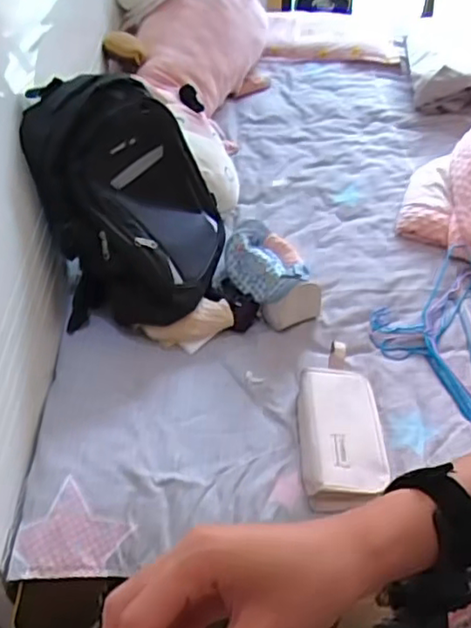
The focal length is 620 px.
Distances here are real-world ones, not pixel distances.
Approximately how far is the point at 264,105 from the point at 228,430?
36.30 inches

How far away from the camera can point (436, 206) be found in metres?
1.248

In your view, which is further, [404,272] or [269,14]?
[269,14]

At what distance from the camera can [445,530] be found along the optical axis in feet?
1.016

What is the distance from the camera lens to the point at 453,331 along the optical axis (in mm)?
1107

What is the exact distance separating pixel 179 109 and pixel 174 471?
0.745 meters

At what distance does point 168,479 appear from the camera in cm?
90.6

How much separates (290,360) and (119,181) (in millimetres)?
415

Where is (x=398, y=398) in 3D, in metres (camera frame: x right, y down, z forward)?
(0.266, 0.137, 1.014)

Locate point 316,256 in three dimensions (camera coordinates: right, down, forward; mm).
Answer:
(162, -116, 1234)

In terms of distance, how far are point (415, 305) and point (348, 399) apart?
26.6cm

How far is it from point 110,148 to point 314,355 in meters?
0.485

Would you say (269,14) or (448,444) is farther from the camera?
(269,14)

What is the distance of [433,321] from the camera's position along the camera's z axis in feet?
3.654

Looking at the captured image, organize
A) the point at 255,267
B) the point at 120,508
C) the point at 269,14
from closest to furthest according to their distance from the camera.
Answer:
the point at 120,508 → the point at 255,267 → the point at 269,14

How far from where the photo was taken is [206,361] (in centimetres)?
106.0

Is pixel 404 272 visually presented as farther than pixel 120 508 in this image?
Yes

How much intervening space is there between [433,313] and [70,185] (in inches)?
26.57

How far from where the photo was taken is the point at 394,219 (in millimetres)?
1299

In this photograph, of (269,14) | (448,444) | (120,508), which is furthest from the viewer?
(269,14)

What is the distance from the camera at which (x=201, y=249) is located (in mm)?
1088

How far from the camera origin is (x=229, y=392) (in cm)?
101.7

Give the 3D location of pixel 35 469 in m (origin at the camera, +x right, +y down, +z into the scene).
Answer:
(-0.267, 0.207, 0.863)
